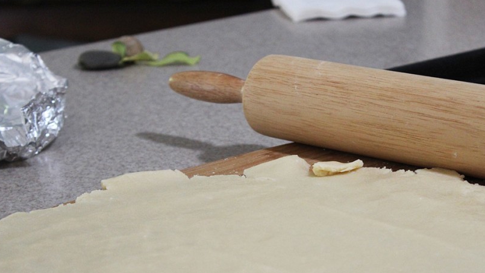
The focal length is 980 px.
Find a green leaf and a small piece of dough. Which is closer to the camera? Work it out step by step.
Green leaf: at (175, 59), depth ≈ 117.3 cm
Small piece of dough: at (335, 167), depth ≈ 81.9 cm
Depths: 81.9 < 117.3
Closer to the camera: small piece of dough
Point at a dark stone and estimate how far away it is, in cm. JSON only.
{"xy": [99, 59], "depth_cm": 117.0}
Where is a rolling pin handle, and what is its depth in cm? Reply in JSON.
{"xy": [208, 87], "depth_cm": 91.9}
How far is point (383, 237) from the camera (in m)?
0.733
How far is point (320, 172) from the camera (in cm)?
82.3
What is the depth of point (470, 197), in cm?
78.3
